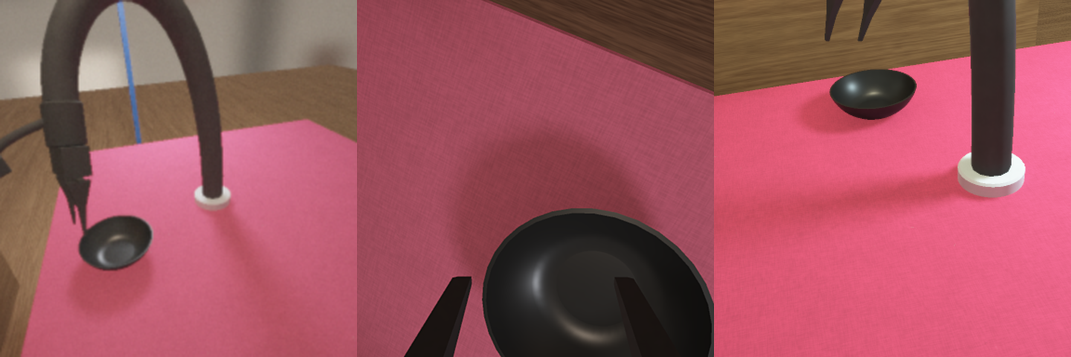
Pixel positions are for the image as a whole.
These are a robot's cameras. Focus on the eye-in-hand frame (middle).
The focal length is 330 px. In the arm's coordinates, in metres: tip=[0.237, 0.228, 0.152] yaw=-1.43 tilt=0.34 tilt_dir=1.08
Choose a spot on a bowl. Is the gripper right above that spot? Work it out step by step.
Bowl: pixel (575, 290)
Where the gripper would land: (578, 217)
Offset right in the picture ≈ -0.005 m
Offset up in the picture ≈ -0.064 m
Picture right, in the arm's axes = (cos(yaw), sin(yaw)) = (cos(-1.43), sin(-1.43)) = (0.140, -0.990)
Picture up, in the arm's axes = (-sin(yaw), cos(yaw)) = (0.990, 0.140)
Move = offset right · picture right + offset up · picture up = -0.005 · (0.140, -0.990) + (-0.064) · (0.990, 0.140) = (-0.064, -0.004) m
Target = tip + move = (0.237, 0.228) + (-0.064, -0.004) = (0.173, 0.224) m
Distance to move = √((-0.064)² + (-0.004)²) = 0.064 m
Lined up (within 0.02 m)? 0.064 ≥ 0.02, so no
